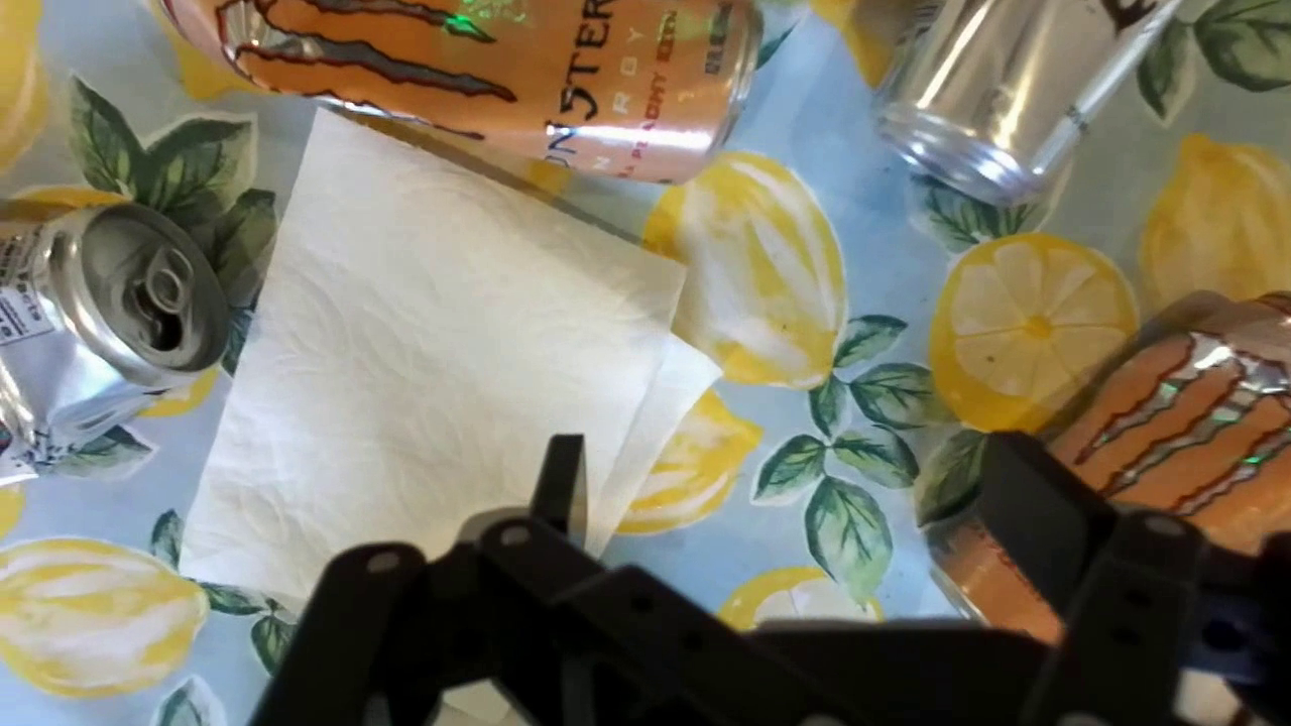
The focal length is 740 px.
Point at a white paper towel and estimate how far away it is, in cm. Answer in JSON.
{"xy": [464, 319], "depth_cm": 25.9}
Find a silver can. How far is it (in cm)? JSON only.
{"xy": [114, 309], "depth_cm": 20.9}
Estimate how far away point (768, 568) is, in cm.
29.4
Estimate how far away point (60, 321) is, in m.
0.203
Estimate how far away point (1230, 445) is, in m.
0.230
